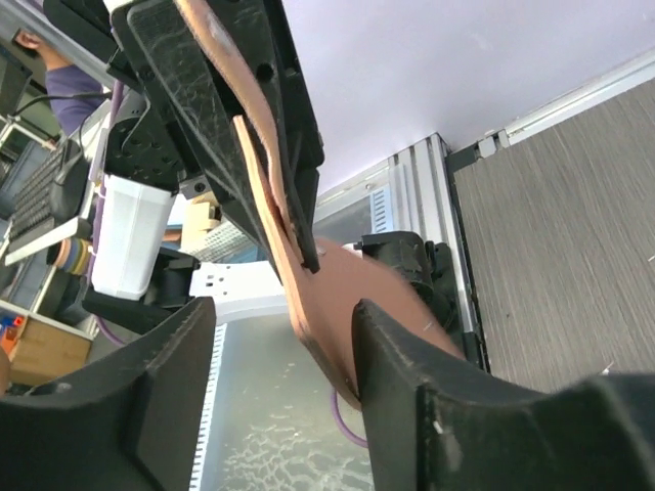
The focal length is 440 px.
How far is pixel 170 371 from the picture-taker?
94 millimetres

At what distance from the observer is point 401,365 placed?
0.089m

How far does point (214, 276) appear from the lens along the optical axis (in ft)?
1.589

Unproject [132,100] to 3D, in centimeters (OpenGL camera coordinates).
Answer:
(-13.0, 9.6, -28.4)

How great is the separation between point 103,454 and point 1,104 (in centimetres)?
75.6

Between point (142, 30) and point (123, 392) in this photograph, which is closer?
point (123, 392)

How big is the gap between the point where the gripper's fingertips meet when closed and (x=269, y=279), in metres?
0.323

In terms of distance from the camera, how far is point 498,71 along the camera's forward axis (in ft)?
2.073

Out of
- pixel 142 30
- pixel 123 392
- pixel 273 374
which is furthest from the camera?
pixel 273 374

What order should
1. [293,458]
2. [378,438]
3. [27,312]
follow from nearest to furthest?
[378,438], [293,458], [27,312]

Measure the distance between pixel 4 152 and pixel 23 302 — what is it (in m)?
1.308

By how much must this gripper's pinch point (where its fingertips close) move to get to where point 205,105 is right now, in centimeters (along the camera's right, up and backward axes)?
(-3.2, 7.5, -2.3)

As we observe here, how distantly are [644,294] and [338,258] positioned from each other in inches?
14.86

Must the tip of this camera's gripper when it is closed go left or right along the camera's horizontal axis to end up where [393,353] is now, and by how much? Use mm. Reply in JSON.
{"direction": "right", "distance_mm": 30}

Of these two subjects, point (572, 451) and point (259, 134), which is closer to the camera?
point (572, 451)

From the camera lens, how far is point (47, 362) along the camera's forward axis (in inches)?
121.06

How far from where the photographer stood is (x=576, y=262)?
48.3 cm

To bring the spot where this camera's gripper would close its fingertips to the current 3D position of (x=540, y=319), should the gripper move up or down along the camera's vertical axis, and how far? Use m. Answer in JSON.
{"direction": "down", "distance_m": 0.057}

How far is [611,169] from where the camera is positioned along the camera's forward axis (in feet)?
1.674

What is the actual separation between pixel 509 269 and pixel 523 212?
77 mm

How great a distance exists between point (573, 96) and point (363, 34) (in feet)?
0.945

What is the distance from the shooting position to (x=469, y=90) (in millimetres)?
657

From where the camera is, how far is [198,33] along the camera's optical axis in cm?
16.0

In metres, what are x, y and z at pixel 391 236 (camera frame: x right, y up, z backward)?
(0.066, 0.009, -0.476)

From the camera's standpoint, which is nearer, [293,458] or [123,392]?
[123,392]

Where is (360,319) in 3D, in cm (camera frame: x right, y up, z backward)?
(0.9, -2.2, -13.2)

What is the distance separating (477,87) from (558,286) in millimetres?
319
